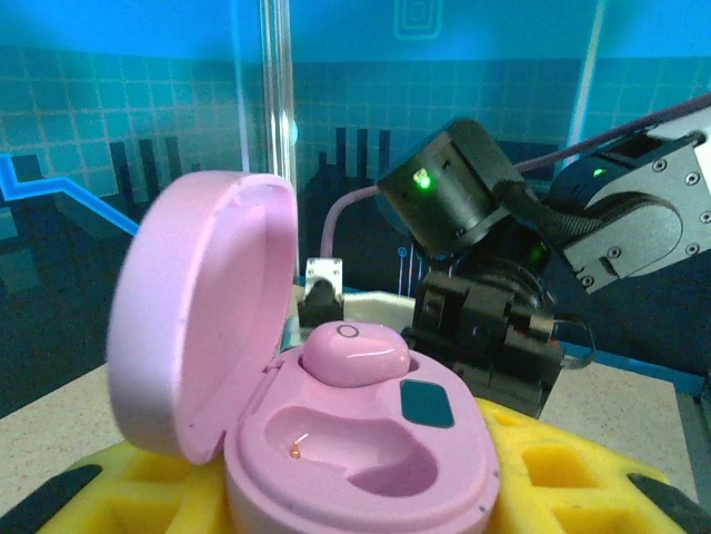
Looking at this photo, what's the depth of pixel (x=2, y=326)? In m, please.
0.491 m
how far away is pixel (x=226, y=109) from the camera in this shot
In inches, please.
28.1 in
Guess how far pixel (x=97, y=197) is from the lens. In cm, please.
55.9 cm
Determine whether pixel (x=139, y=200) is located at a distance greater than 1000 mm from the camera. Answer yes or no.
No
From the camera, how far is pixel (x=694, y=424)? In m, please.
0.523 m
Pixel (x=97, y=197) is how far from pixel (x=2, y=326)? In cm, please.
18.6 cm
